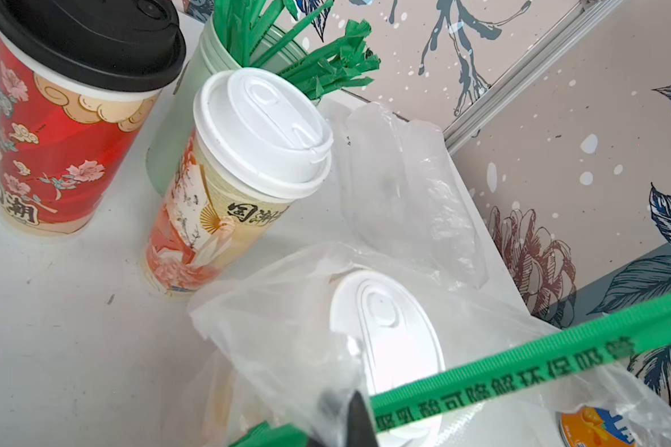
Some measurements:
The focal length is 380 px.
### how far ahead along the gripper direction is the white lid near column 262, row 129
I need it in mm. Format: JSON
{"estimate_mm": 139}

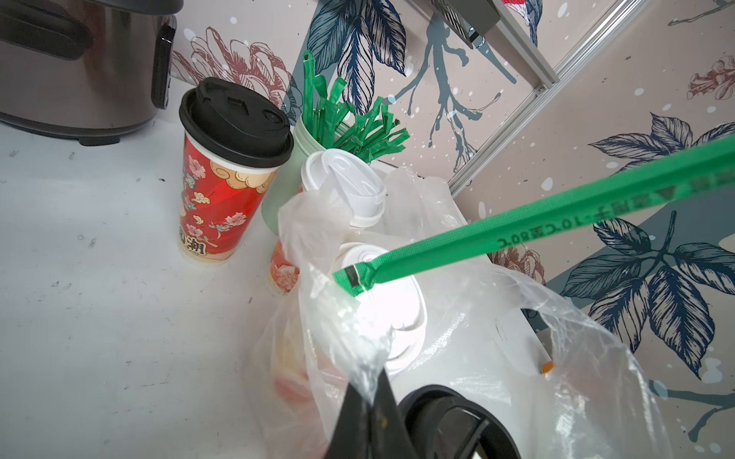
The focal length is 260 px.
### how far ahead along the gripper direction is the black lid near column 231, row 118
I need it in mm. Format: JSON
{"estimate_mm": 144}

